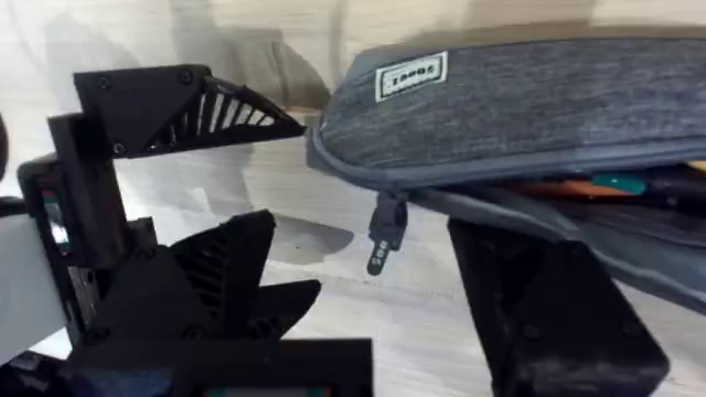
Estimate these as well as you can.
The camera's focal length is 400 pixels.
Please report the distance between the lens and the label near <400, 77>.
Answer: 20 cm.
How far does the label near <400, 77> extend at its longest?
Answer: Probably 4 cm.
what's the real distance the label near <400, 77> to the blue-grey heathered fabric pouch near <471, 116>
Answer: About 5 cm apart.
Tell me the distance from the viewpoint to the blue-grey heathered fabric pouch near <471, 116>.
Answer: I'd say 16 cm.
